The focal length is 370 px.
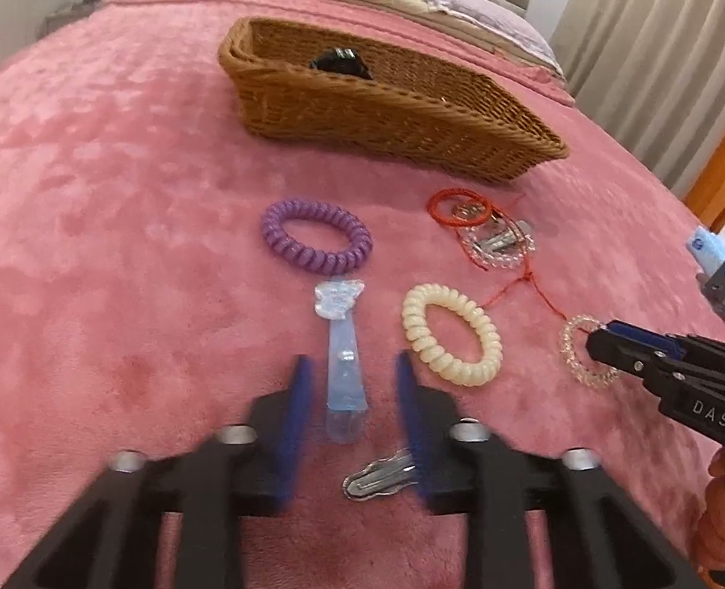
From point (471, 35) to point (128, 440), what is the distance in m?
1.447

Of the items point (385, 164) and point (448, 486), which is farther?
point (385, 164)

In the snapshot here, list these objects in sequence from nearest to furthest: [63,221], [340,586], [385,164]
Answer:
[340,586]
[63,221]
[385,164]

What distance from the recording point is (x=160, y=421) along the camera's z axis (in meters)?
0.102

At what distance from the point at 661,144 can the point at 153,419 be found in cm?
209.7

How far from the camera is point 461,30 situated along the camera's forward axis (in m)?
1.030

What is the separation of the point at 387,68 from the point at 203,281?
315mm

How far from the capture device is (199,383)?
115 mm

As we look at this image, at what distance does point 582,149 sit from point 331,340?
69.7 cm

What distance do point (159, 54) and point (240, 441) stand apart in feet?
1.401

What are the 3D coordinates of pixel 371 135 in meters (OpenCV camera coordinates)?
(0.007, -0.111, 0.244)

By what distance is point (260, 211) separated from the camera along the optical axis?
181 mm

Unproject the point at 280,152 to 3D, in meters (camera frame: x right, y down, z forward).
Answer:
(-0.054, -0.093, 0.225)

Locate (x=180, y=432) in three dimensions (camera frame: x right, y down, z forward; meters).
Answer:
(-0.058, 0.045, 0.102)

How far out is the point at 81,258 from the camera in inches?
4.97

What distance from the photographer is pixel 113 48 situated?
30.0cm

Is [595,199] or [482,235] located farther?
[595,199]

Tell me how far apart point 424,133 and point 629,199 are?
18.54 inches

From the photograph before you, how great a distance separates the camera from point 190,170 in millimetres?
186

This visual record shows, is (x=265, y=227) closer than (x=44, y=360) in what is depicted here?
No

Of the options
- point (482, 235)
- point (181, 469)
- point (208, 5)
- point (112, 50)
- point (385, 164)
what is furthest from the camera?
point (208, 5)

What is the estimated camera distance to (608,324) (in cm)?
19.9

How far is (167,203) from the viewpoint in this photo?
6.43 inches
